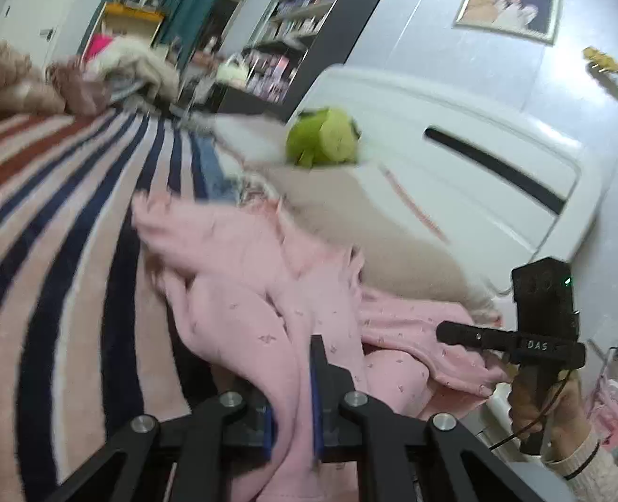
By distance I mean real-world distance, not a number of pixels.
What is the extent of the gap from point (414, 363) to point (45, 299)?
321mm

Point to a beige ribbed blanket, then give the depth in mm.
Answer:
[341, 214], 599 mm

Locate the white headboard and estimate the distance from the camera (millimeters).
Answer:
(459, 157), 797 millimeters

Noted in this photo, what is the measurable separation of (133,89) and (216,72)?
0.657m

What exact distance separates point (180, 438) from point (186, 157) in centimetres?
84.8

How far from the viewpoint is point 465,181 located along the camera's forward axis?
77.2cm

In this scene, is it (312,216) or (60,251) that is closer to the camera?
(60,251)

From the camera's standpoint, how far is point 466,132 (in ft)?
2.573

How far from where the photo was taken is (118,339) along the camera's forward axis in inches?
7.97

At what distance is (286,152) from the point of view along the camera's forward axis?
905mm

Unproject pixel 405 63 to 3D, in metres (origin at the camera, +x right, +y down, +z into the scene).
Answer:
(0.481, -0.922, 1.153)

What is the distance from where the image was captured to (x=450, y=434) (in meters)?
0.060

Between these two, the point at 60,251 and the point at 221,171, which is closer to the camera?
the point at 60,251

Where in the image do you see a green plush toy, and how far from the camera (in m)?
(322, 138), 0.860 m

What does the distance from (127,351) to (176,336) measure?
53 millimetres

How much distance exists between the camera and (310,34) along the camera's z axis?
1.409 metres

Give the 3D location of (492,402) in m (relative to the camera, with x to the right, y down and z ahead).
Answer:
(0.344, 0.270, 0.402)

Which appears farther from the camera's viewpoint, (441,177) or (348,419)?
(441,177)

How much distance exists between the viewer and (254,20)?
2.298 m

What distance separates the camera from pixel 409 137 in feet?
3.109

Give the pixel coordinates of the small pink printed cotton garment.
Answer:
(256, 289)
